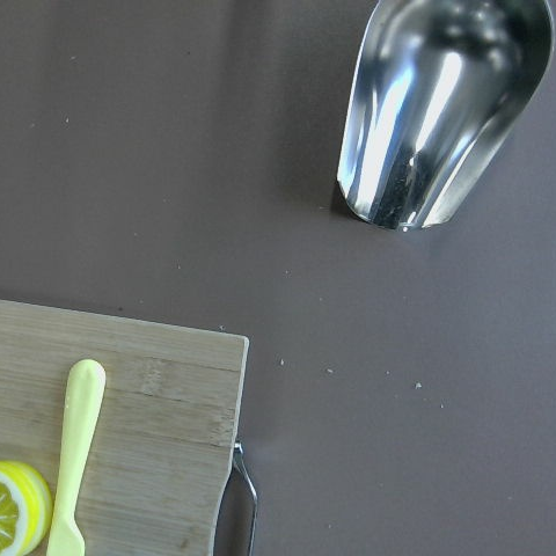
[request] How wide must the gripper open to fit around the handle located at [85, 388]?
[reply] 1.8 cm
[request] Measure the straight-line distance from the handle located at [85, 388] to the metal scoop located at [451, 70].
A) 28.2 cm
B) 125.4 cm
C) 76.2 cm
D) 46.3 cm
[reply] A)
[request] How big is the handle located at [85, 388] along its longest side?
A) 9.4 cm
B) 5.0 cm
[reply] A)
